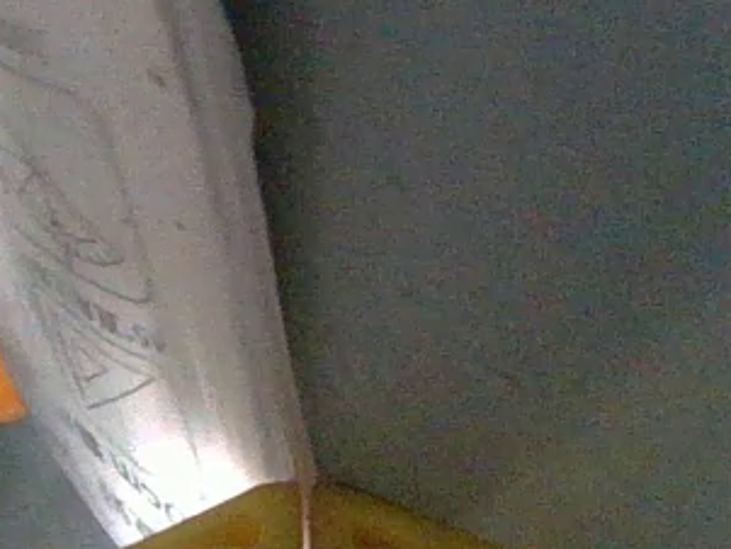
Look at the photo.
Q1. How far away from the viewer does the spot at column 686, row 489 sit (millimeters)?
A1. 64 mm

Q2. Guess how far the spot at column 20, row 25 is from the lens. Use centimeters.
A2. 7 cm

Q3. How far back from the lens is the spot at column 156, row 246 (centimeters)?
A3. 8 cm

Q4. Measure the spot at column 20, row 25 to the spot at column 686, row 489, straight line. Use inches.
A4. 2 in

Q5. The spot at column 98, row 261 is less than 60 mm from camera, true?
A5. no

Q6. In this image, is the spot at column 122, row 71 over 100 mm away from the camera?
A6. no

